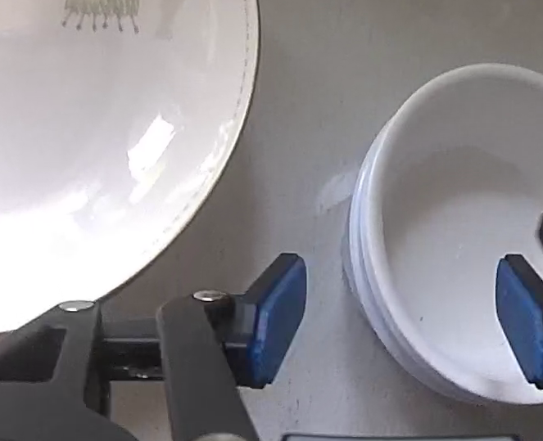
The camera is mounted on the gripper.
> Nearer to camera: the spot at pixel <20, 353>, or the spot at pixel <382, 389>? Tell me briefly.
It looks like the spot at pixel <20, 353> is nearer.
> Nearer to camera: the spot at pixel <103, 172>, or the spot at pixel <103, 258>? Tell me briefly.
It looks like the spot at pixel <103, 258> is nearer.
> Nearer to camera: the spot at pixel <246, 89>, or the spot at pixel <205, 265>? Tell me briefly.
It looks like the spot at pixel <246, 89> is nearer.
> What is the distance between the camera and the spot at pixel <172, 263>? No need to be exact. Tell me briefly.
Close to 9 in.
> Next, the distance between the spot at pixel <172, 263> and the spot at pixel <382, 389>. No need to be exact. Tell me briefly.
It's about 4 in.
